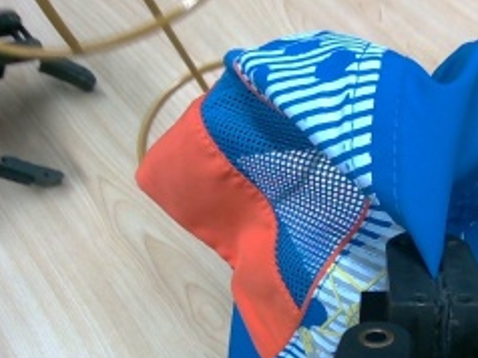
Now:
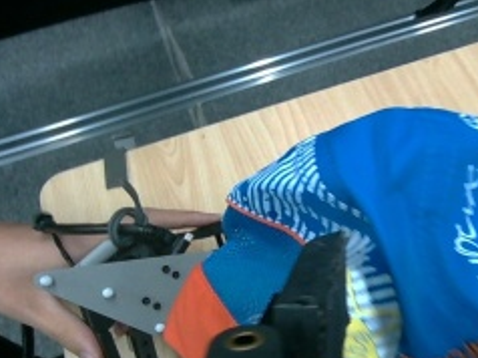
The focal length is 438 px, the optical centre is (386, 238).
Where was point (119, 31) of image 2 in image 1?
out of view
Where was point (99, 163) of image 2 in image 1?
out of view
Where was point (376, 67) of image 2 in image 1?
out of view
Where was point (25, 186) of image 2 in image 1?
out of view
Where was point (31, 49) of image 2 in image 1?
out of view
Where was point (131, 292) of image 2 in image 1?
out of view
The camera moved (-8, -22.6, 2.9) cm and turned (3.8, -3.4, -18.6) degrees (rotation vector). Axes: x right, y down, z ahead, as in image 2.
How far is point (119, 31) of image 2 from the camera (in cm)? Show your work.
Same point in image 1: out of view, so can't triangulate
Estimated depth ≈ 131.3 cm
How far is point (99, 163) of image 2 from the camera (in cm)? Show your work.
Same point in image 1: out of view, so can't triangulate
Estimated depth ≈ 43.6 cm
